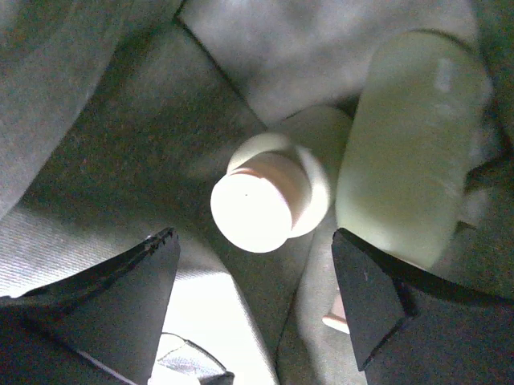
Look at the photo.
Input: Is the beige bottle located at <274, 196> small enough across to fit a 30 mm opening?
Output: No.
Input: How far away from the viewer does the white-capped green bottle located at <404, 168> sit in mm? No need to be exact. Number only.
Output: 164
